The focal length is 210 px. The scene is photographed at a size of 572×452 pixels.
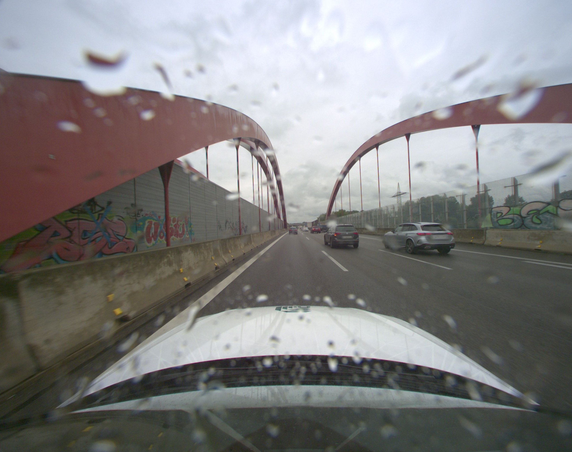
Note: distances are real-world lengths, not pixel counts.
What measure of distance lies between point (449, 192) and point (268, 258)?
1748 centimetres

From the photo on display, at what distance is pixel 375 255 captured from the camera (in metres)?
10.4

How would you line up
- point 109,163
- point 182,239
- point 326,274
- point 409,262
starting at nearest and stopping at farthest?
1. point 109,163
2. point 326,274
3. point 409,262
4. point 182,239

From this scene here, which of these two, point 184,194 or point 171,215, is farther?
point 184,194

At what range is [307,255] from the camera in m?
11.2

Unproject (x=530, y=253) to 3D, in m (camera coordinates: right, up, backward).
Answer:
(11.44, -1.33, -10.17)

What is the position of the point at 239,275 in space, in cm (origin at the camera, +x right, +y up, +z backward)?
(-160, -158, -679)

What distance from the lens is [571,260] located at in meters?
8.02

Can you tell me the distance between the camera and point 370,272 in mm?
6953

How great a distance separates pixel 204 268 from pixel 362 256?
7301mm

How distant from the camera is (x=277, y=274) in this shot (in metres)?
6.82

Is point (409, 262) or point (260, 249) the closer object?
point (409, 262)

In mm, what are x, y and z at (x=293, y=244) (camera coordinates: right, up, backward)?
(281, -1650, -17845)

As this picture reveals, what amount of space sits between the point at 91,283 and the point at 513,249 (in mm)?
17311

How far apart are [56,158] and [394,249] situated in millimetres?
14138

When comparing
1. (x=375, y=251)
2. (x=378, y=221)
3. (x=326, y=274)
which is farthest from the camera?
(x=378, y=221)

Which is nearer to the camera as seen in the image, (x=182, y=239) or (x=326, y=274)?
(x=326, y=274)

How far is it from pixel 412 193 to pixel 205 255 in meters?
27.5

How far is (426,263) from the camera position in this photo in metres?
8.15

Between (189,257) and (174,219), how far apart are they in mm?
5146

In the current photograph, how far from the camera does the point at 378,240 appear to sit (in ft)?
71.4

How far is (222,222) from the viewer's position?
1661cm

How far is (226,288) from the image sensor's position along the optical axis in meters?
5.35
